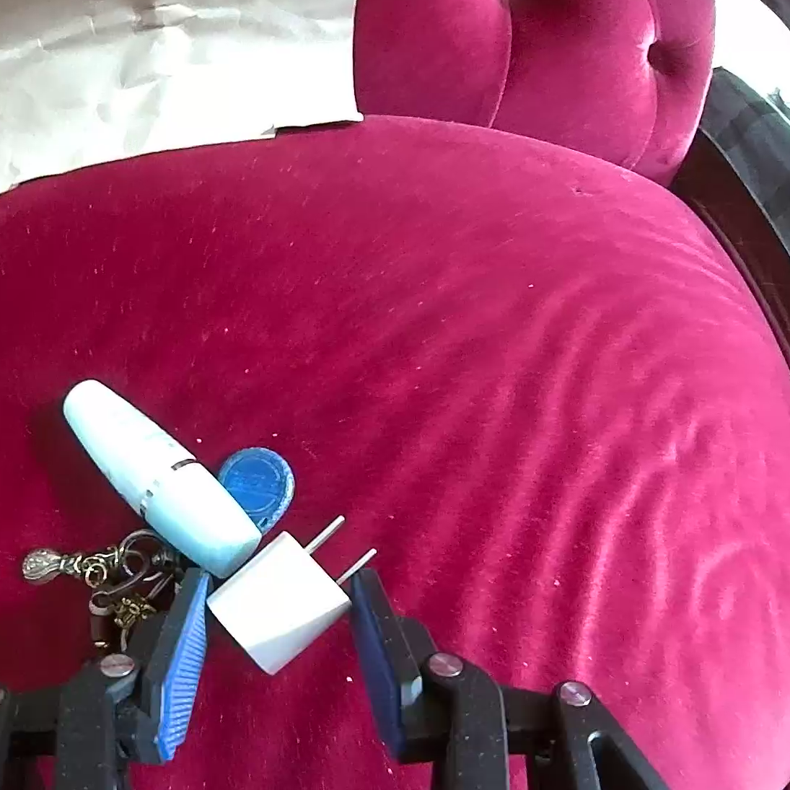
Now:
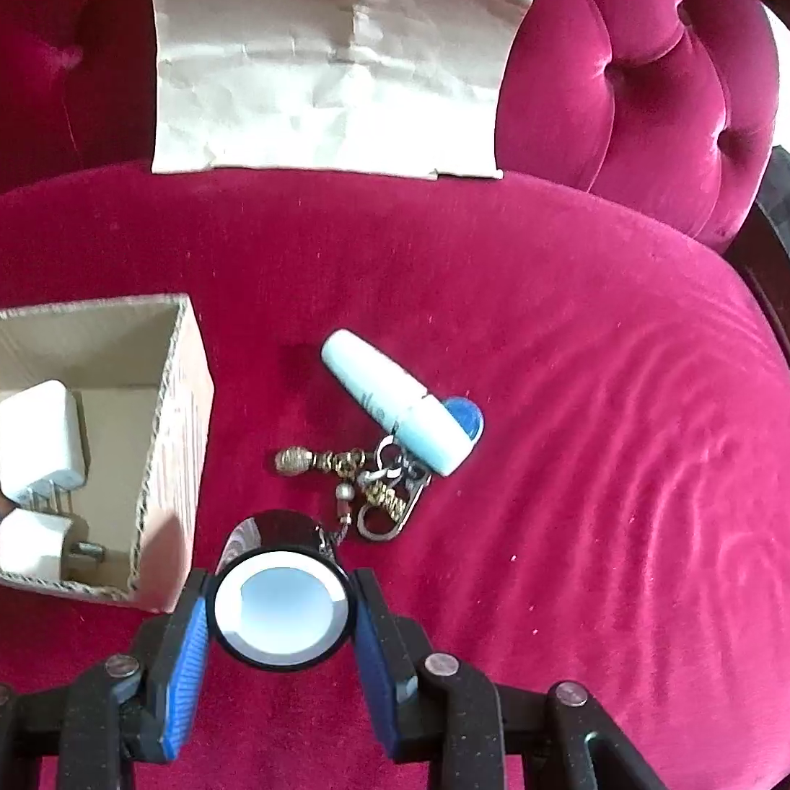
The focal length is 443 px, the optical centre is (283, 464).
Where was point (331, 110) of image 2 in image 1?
[142, 86]
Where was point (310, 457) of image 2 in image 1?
[57, 562]
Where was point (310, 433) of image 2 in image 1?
[60, 525]
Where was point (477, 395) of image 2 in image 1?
[291, 435]
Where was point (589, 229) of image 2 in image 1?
[486, 169]
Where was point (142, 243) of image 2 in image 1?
out of view
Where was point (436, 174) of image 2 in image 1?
[274, 130]
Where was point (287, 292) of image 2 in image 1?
[51, 331]
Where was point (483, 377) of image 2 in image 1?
[306, 401]
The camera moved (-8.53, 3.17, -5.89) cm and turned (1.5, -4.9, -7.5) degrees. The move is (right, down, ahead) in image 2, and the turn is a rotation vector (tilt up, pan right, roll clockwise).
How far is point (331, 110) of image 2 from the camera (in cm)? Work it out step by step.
In image 1: (142, 86)
Lens distortion: too large to triangulate
Estimated depth ≈ 28.8 cm
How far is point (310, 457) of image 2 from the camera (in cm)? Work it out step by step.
In image 1: (57, 562)
Lens distortion: too large to triangulate
Estimated depth ≈ 20.7 cm
